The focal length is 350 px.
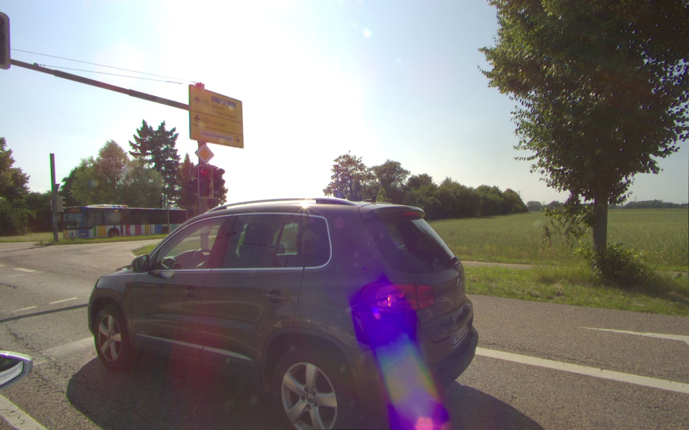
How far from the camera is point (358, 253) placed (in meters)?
2.35

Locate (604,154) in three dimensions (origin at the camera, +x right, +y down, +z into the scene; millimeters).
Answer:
(5309, -1326, 7198)

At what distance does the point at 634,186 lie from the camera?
756 centimetres

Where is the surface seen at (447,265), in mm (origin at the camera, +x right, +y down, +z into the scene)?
(765, 317, 2627)

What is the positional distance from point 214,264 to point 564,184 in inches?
332

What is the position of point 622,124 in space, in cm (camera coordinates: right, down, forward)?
(571, -191, 726)

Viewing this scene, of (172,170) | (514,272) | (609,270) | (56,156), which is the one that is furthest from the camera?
(172,170)

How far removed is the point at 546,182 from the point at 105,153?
49495mm

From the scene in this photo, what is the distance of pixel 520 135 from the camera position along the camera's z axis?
888 cm

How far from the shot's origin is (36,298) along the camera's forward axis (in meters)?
7.12

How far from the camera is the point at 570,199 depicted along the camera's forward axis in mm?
8508

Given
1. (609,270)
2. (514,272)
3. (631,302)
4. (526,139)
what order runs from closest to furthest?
(631,302) → (609,270) → (526,139) → (514,272)

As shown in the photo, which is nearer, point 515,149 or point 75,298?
point 75,298

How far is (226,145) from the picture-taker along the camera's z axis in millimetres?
14744

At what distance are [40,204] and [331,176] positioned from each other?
53485mm

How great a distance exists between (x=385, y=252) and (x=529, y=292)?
20.5 feet

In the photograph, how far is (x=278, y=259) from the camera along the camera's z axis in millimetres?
2697

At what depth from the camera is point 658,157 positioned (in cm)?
775

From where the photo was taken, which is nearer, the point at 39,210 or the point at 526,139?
the point at 526,139

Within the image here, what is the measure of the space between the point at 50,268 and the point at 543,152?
1527cm

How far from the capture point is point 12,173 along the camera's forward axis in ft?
125

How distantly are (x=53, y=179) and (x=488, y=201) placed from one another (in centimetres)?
7244

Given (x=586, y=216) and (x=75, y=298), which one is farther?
(x=586, y=216)
